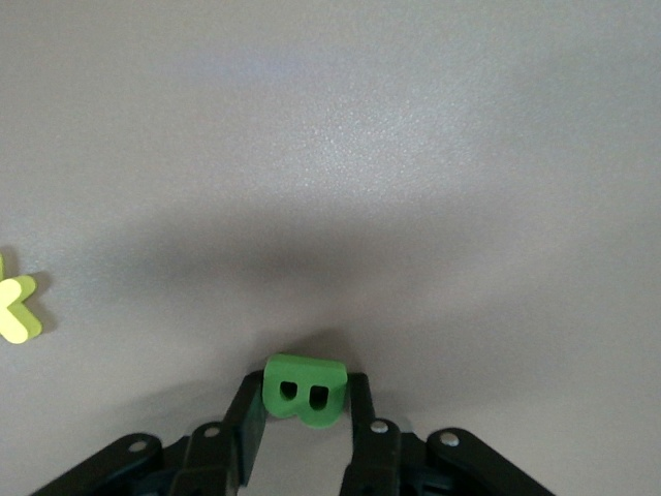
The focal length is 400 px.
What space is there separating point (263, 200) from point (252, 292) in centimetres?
3.5

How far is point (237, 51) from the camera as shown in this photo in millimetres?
140

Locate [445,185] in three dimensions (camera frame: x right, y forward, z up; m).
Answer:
(0.041, 0.146, 0.023)

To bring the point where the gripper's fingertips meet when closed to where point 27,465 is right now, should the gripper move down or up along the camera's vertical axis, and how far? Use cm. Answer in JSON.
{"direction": "down", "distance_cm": 2.7}

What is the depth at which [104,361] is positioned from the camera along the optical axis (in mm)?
154

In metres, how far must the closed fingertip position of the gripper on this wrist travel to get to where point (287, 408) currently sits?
0.018

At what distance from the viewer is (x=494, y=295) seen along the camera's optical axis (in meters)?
0.151

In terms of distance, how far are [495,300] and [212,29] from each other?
0.466ft

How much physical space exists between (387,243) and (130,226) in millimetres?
95

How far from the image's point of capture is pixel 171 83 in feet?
0.463

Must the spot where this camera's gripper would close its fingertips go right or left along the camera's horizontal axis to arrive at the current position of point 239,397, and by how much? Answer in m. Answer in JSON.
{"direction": "left", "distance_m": 0.022}

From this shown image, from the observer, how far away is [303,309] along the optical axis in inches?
5.95

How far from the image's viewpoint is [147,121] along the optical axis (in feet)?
0.468

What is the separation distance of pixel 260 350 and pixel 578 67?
0.155 meters

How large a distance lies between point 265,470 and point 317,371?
5.2 cm

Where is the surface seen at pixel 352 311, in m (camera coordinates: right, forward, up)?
(0.008, 0.151, -0.023)

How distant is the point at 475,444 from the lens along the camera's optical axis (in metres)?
0.106

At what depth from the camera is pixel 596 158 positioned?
14.4cm

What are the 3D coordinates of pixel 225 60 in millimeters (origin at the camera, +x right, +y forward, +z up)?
(-38, 140, 67)

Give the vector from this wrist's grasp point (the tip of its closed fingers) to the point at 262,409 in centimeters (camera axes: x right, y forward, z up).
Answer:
(-1.6, -1.0, -0.2)

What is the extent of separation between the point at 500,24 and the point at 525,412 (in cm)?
14.6

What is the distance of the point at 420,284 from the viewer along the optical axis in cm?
15.0
